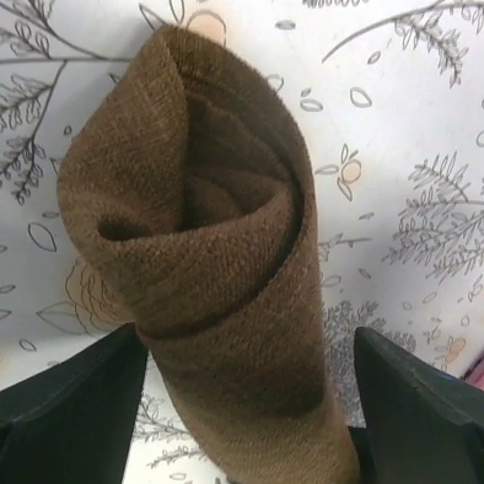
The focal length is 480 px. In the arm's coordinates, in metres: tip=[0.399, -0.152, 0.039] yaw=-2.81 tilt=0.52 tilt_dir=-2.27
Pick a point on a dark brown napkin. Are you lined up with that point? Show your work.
Dark brown napkin: at (187, 193)
Where the gripper would land: (248, 336)
Error right in the image ~ -0.013 m
Error up in the image ~ 0.048 m
Image right, in the arm's axes = (cos(yaw), sin(yaw)) = (cos(-2.81), sin(-2.81)) = (-0.946, -0.326)
Image up, in the arm's axes = (-sin(yaw), cos(yaw)) = (0.326, -0.946)
Move = error right * image right + error up * image up = -0.013 * (-0.946, -0.326) + 0.048 * (0.326, -0.946) = (0.028, -0.041) m
Goal = tip + move = (0.399, -0.152) + (0.028, -0.041) = (0.427, -0.193) m
Length of the move = sqrt(0.028**2 + (-0.041)**2) = 0.050 m
Lined up (within 0.02 m)? 0.050 >= 0.02, so no
